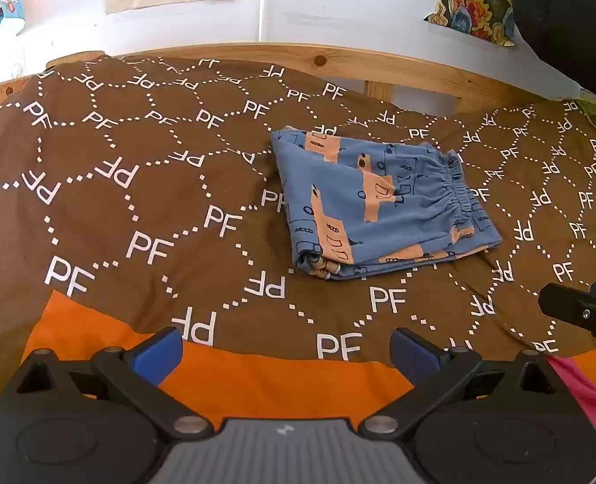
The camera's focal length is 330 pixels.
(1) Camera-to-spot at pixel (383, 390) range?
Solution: 0.196 metres
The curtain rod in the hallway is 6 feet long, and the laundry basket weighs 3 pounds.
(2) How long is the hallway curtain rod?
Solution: 6 feet
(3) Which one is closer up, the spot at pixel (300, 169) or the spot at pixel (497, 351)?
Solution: The spot at pixel (497, 351)
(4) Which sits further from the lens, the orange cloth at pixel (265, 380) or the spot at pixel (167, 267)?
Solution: The spot at pixel (167, 267)
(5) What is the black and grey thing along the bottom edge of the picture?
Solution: a robot gripper
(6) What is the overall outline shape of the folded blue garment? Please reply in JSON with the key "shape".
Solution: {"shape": "roughly rectangular"}
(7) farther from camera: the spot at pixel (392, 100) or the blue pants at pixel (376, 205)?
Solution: The spot at pixel (392, 100)
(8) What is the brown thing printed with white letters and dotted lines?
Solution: a bed cover
